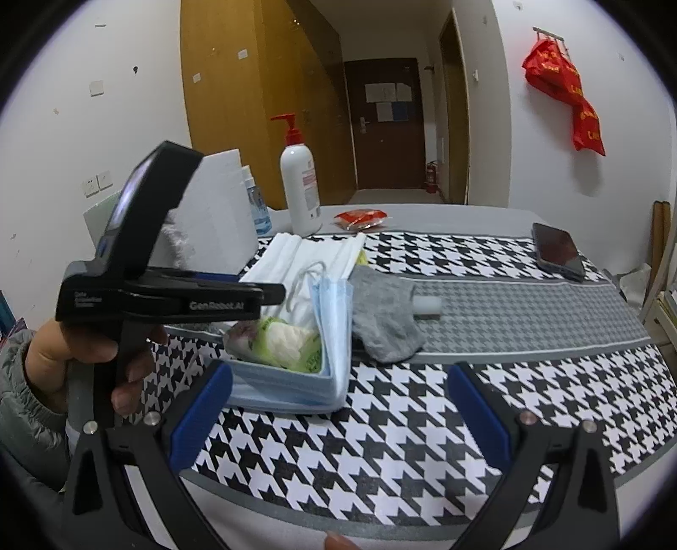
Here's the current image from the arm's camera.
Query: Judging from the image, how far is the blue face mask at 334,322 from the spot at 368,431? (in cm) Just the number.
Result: 7.1
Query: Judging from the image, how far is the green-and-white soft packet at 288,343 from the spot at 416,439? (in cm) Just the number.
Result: 9.9
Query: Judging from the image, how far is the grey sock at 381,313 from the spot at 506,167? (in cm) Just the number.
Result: 130.0
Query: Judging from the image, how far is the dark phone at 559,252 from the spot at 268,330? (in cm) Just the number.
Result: 37.2
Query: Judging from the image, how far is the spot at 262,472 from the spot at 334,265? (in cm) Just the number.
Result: 16.7
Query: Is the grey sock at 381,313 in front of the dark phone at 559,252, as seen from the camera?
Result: yep
